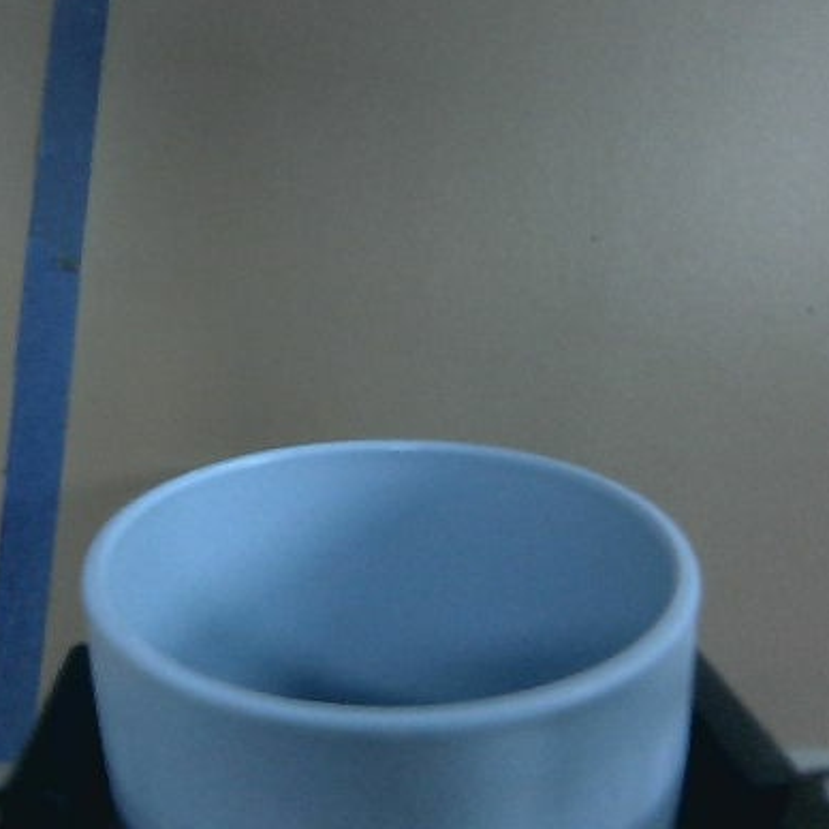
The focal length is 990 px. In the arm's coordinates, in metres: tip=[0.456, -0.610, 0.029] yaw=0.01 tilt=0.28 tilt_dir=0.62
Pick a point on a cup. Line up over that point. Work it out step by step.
Cup: pixel (351, 635)
Where the gripper would land: (375, 676)
Offset right in the picture: about -0.003 m
Offset up in the picture: about 0.006 m
Picture right, in the arm's axes = (cos(yaw), sin(yaw)) = (cos(0.01), sin(0.01)) = (1.000, 0.010)
Picture up, in the arm's axes = (-sin(yaw), cos(yaw)) = (-0.010, 1.000)
Move = offset right * picture right + offset up * picture up = -0.003 * (1.000, 0.010) + 0.006 * (-0.010, 1.000) = (-0.003, 0.006) m
Goal = tip + move = (0.456, -0.610) + (-0.003, 0.006) = (0.453, -0.604) m
Distance to move = sqrt((-0.003)^2 + 0.006^2) = 0.007 m
Already lined up (within 0.02 m)? 0.007 < 0.02, so yes
